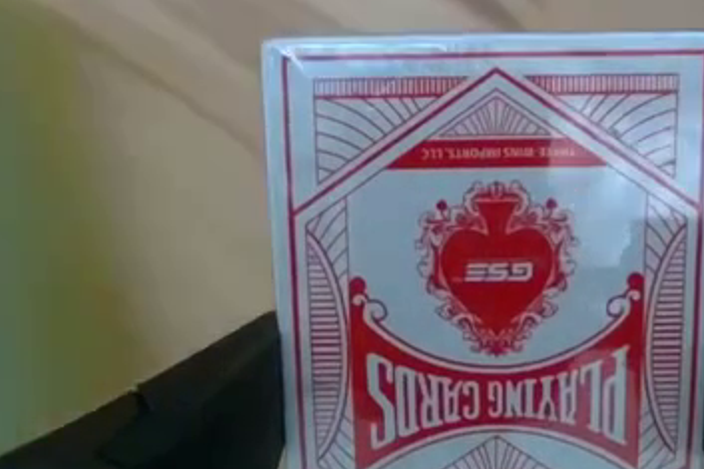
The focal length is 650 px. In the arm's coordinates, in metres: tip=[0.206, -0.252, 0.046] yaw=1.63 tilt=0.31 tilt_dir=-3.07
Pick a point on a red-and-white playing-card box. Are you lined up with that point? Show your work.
Red-and-white playing-card box: pixel (495, 268)
Going straight down, the gripper lands at: (495, 342)
Gap right in the picture ~ -0.001 m
Gap up in the picture ~ 0.014 m
Picture right, in the arm's axes = (cos(yaw), sin(yaw)) = (cos(1.63), sin(1.63)) = (-0.059, 0.998)
Picture up, in the arm's axes = (-sin(yaw), cos(yaw)) = (-0.998, -0.059)
Move = gap right * picture right + gap up * picture up = -0.001 * (-0.059, 0.998) + 0.014 * (-0.998, -0.059) = (-0.014, -0.002) m
Target = tip + move = (0.206, -0.252) + (-0.014, -0.002) = (0.192, -0.254) m
Distance to move = sqrt((-0.014)**2 + (-0.002)**2) = 0.014 m
Lined up (within 0.02 m)? 0.014 < 0.02, so yes
